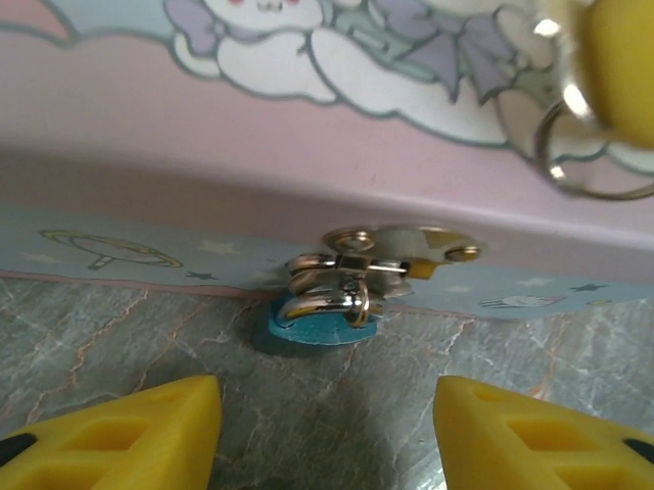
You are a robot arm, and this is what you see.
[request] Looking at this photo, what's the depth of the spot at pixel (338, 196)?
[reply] ~1.7 inches
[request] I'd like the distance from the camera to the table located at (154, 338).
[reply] ~3.9 inches
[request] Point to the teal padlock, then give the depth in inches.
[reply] (318, 325), 3.3 inches
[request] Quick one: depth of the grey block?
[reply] Not found
